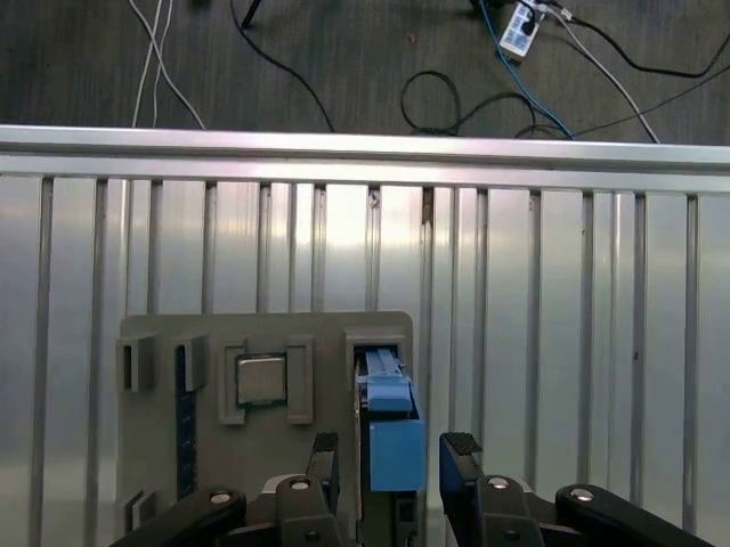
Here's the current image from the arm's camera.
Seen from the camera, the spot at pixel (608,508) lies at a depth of 10.2 cm.
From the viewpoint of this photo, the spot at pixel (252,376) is 31.1 cm away.
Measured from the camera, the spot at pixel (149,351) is 31.3 cm away.
